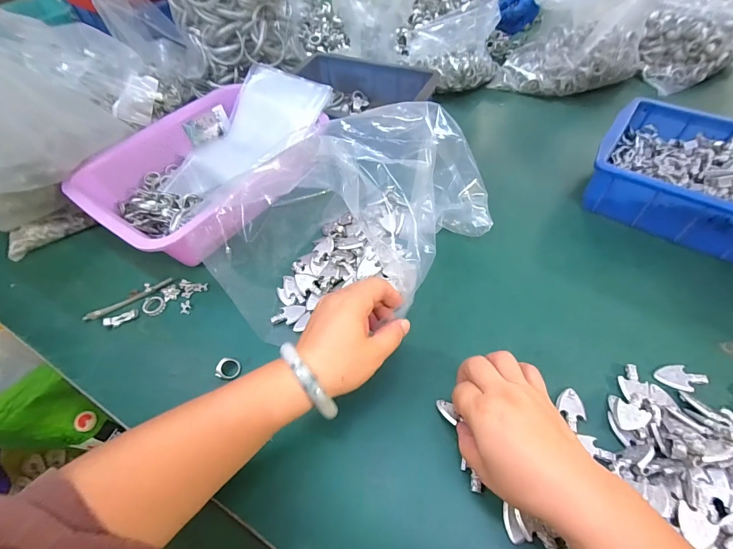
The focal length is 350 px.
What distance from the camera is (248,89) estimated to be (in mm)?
548

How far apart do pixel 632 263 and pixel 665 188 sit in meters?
0.087

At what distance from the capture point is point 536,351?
356 mm

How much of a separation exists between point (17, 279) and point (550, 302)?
0.657 metres

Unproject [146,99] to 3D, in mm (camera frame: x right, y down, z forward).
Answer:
(-334, -265, 526)

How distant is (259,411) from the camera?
0.240m

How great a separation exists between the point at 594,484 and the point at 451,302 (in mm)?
217

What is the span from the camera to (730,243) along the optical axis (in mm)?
382

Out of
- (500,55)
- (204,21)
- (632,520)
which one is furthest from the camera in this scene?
(500,55)

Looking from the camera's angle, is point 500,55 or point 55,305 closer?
point 55,305

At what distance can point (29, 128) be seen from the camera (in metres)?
0.380

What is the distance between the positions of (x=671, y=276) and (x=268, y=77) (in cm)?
59.9

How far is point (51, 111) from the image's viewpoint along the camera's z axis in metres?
0.402

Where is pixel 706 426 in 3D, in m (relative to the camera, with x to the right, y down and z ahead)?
(0.280, 0.125, 0.285)

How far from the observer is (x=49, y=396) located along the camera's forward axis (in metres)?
0.486

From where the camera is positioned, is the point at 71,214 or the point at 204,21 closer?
the point at 71,214

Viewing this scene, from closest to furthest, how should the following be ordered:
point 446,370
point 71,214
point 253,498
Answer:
point 253,498 < point 446,370 < point 71,214

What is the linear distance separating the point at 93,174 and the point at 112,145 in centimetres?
6.0

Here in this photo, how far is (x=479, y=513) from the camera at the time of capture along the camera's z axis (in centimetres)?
27.8

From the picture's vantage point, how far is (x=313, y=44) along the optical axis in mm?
759

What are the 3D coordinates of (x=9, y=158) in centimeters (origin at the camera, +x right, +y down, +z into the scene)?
(-39.8, -13.0, 38.7)

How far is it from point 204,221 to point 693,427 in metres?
0.497
